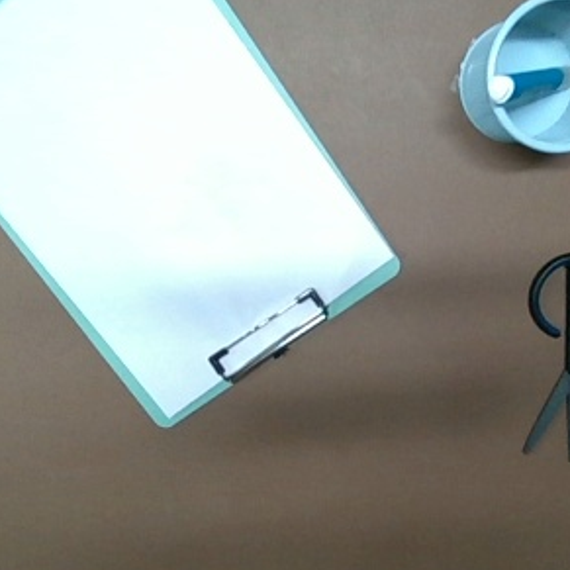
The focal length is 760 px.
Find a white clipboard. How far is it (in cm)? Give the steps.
Location: (104, 104)
Edges: (28, 259), (274, 75)
Span in pixels = √((274 - 28)² + (259 - 75)²) = 307 px
Physical span ≈ 22.1 cm
Depth = focal length · physical span / span in pixels = 760 · 22.1 / 307 = 54.7 cm
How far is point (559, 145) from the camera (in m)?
0.448
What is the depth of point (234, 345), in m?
0.565
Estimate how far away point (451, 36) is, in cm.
52.0
